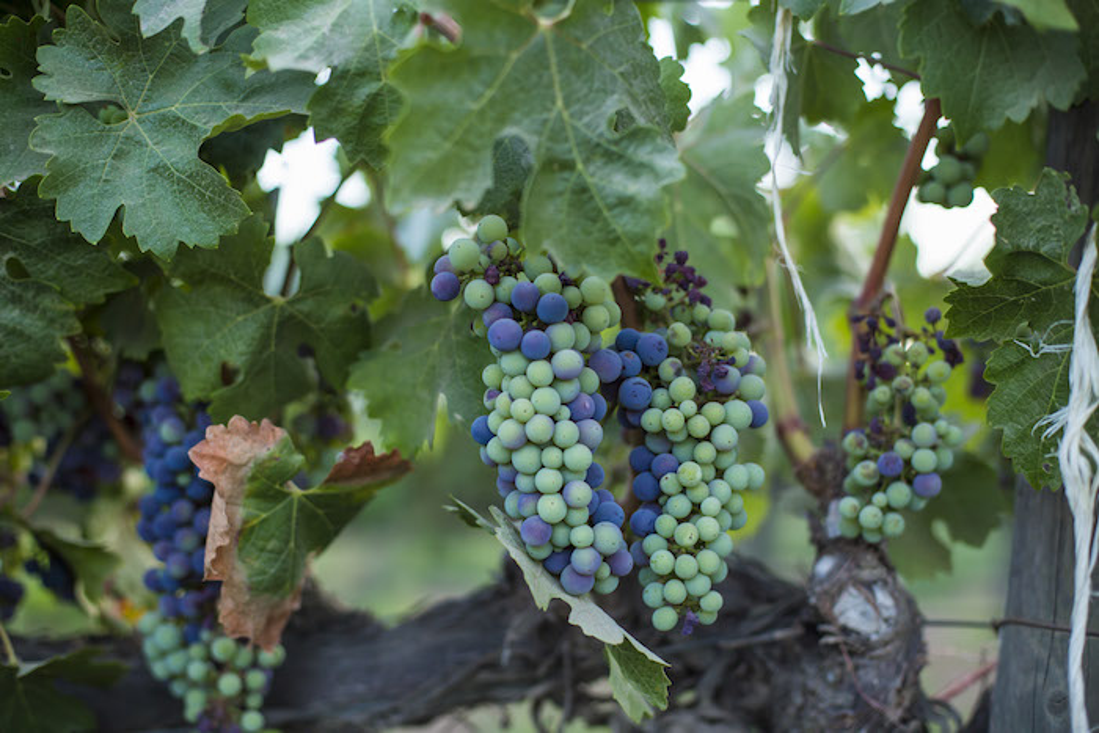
| estimated width of the ripening grape bunch @ [685, 438] | 5.7 centimetres |
| larger_object the large green leaf @ [1032, 308] or the ripening grape bunch @ [685, 438] | The ripening grape bunch |
| the grape stem @ [887, 251] breadth | 0.8 centimetres |
| farthest of the white plastic ribbon @ [774, 153] and the grape stem @ [887, 251] | The grape stem |
| the grapevine leaf @ [275, 518] breadth | 8.4 centimetres |
